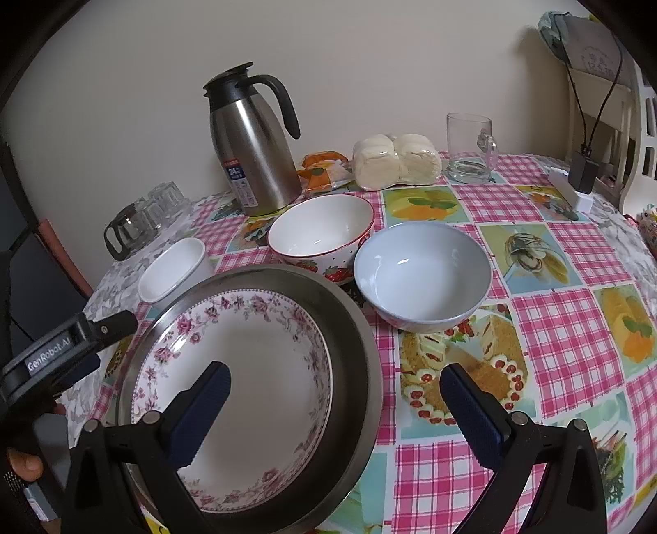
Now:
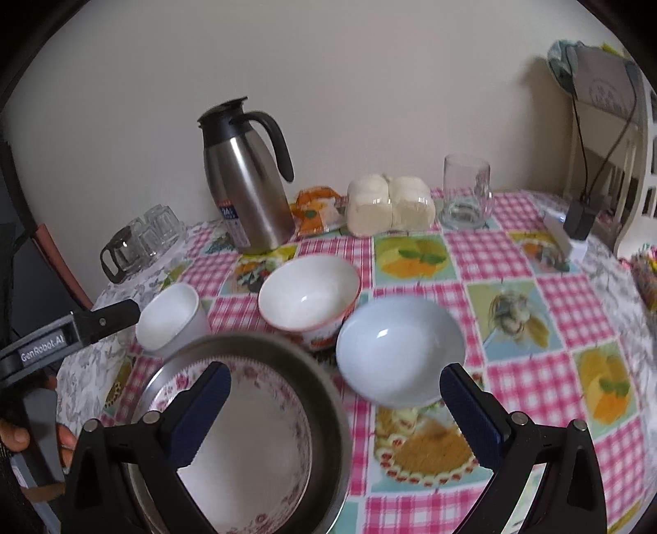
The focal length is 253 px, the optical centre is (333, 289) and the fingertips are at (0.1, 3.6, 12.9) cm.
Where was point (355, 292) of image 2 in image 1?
[369, 222]
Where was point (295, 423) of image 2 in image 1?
[311, 351]
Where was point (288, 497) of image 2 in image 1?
[303, 442]
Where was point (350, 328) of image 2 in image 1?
[367, 253]
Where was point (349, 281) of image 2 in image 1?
[361, 214]
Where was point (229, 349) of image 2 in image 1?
[236, 284]
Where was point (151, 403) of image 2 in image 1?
[150, 349]
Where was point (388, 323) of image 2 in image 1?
[408, 248]
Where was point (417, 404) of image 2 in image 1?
[446, 328]
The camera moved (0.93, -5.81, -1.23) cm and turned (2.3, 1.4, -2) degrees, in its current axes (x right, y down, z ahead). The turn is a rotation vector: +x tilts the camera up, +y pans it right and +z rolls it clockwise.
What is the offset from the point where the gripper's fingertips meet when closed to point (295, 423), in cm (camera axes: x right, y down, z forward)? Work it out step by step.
In image 1: (311, 351)
Lens distortion: too large to triangulate
Estimated depth ≈ 18.2 cm
Right of the camera ≈ -3.0 cm
Down from the camera ≈ 10.8 cm
Offset = (right, down, depth) - fingertips = (-3.0, 10.8, 18.2) - (0.1, 3.6, 12.9) = (-3.1, 7.2, 5.3) cm
Would closing now pinch that exact spot? no
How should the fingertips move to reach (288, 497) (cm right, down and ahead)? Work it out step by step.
In image 1: (303, 442)
Lens distortion: too large to triangulate
Estimated depth ≈ 14.0 cm
Right of the camera ≈ -3.4 cm
Down from the camera ≈ 15.6 cm
Offset = (right, down, depth) - fingertips = (-3.4, 15.6, 14.0) - (0.1, 3.6, 12.9) = (-3.5, 12.0, 1.1) cm
Would closing now pinch that exact spot? no
